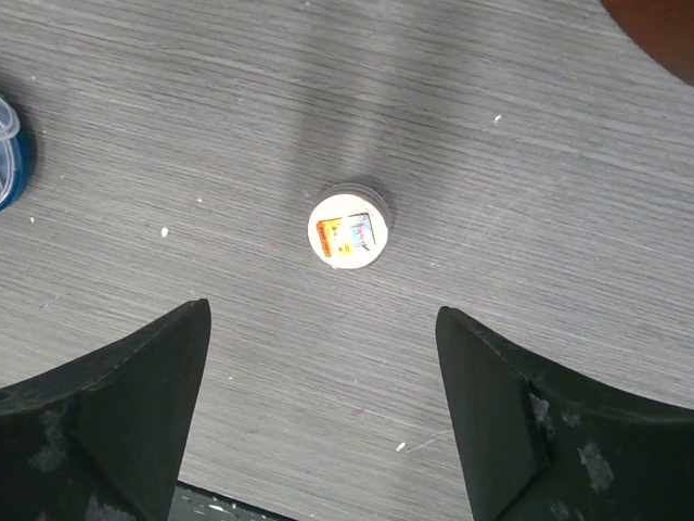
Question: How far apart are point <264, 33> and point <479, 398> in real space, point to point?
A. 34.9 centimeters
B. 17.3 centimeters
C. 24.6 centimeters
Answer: B.

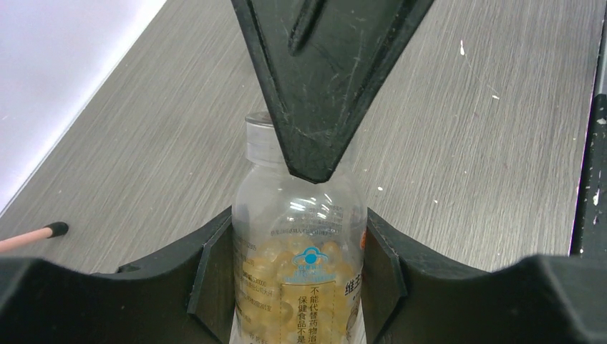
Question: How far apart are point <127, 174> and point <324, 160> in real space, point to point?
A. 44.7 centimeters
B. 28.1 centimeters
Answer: A.

